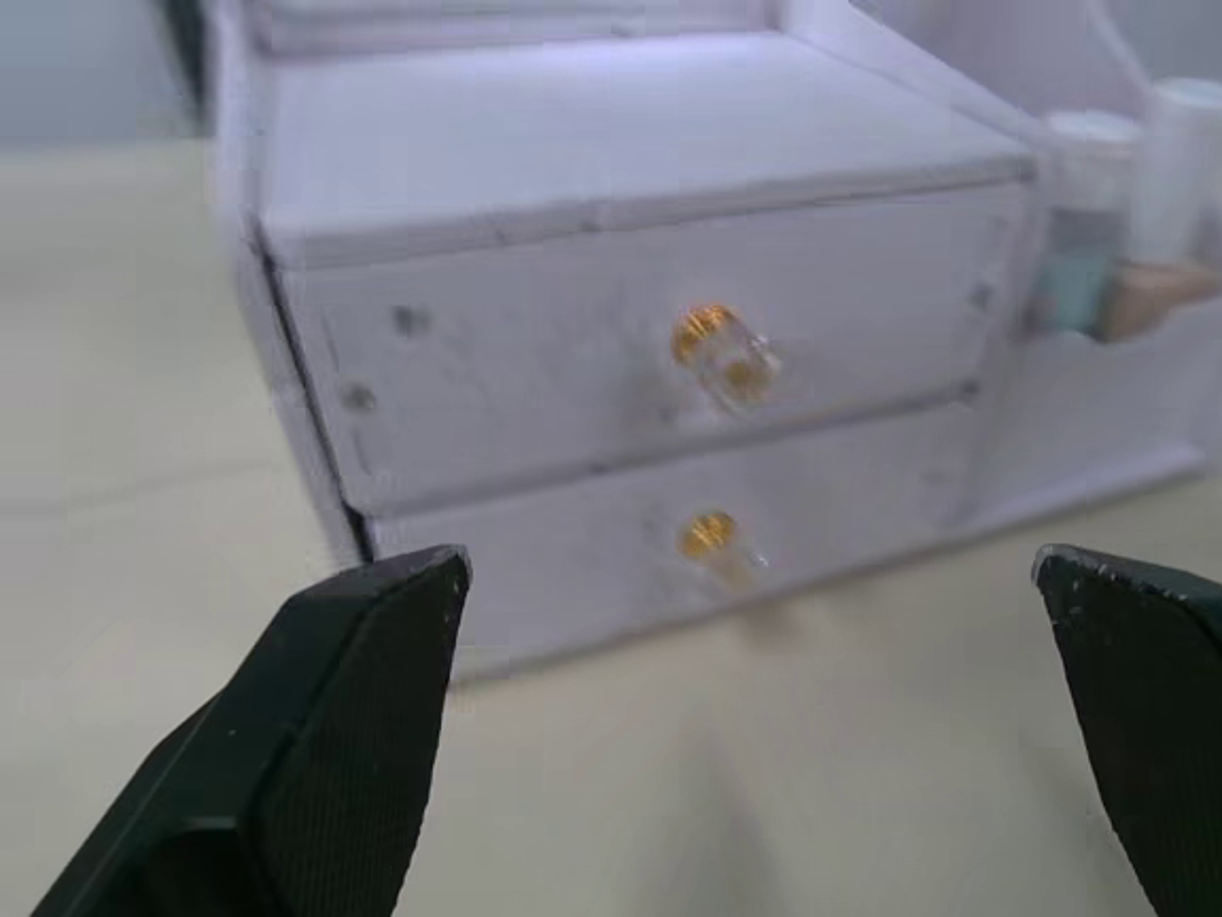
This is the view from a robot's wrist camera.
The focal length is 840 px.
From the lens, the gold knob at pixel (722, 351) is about seven inches away.
